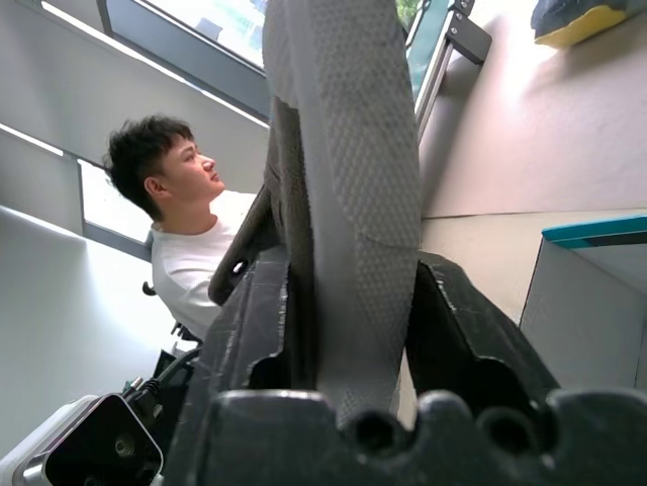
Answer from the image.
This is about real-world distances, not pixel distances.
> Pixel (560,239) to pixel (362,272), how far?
6.7 in.
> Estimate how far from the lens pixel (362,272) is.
2.7 in.
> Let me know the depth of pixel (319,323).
3.0 in.
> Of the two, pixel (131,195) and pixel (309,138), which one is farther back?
Pixel (131,195).
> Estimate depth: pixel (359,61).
2.6 in.
